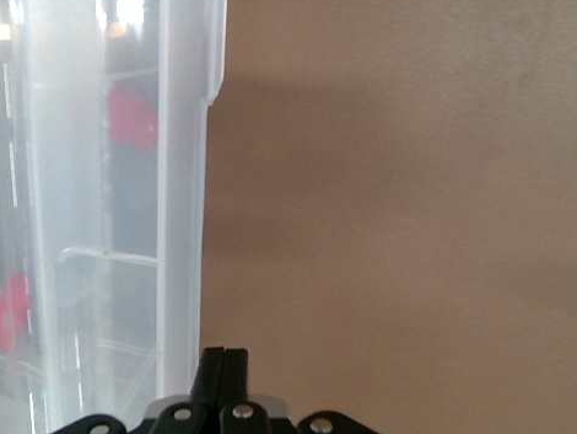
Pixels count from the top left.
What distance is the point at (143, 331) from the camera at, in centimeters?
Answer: about 26.7 centimeters
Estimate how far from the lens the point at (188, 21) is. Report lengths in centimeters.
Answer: about 15.5 centimeters
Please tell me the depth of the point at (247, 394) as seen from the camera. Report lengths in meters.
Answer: about 0.135 meters
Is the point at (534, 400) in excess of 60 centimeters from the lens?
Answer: no
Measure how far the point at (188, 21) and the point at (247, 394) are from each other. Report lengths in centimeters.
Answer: about 11.9 centimeters
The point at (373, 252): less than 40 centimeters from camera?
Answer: yes
